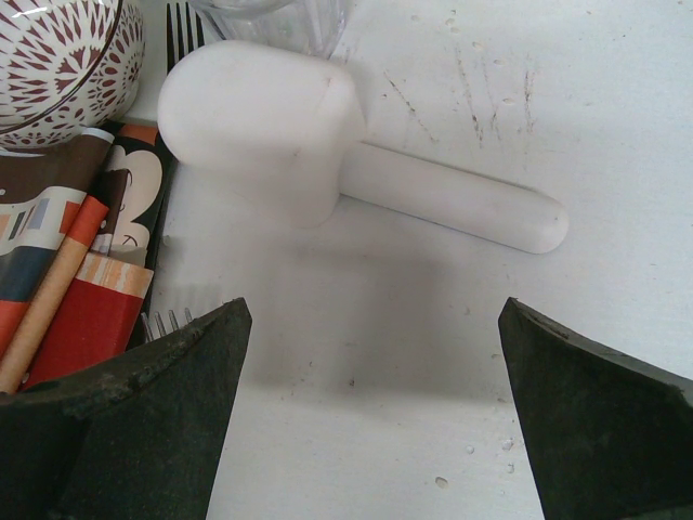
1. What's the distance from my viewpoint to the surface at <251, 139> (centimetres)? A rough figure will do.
17 centimetres or so.
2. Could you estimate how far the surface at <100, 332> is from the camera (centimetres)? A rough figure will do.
18 centimetres, roughly.
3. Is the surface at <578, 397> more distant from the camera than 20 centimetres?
no
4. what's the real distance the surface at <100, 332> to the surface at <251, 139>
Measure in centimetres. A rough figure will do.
It's about 10 centimetres.
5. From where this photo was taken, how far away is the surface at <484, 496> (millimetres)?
Its depth is about 162 millimetres.
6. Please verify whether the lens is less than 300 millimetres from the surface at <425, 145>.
yes
